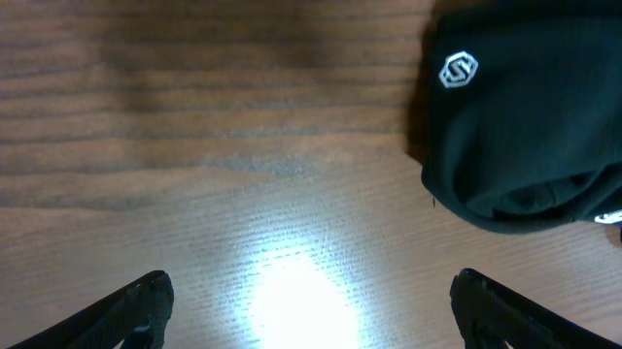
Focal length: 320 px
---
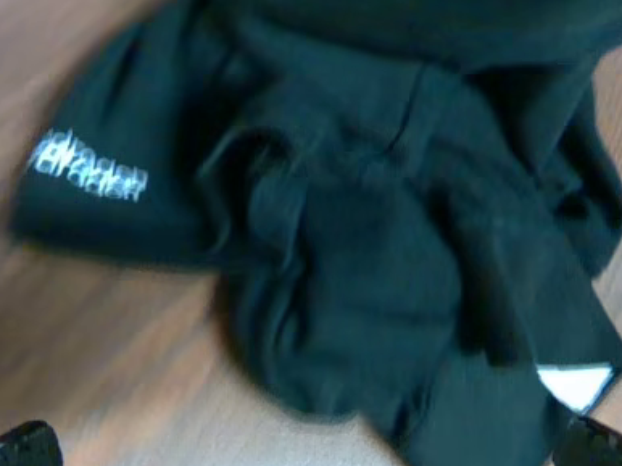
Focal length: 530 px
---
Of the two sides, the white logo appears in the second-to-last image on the right.
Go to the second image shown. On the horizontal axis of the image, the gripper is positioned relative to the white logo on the right.
